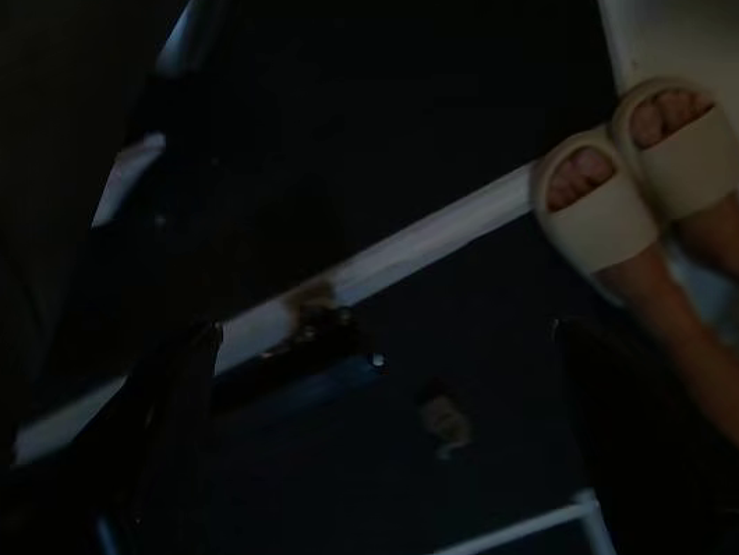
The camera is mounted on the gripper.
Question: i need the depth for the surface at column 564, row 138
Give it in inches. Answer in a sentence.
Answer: Along the camera's viewing axis, the surface at column 564, row 138 is 24.3 in out.

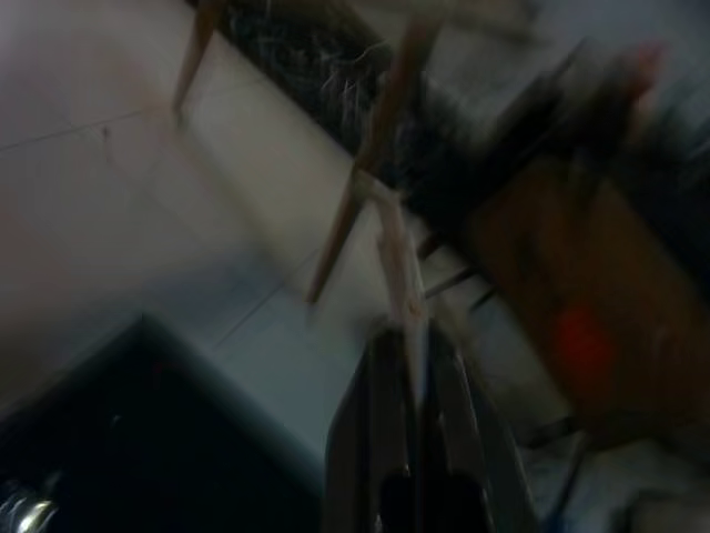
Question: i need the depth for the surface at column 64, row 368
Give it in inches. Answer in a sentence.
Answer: Along the camera's viewing axis, the surface at column 64, row 368 is 32.4 in out.

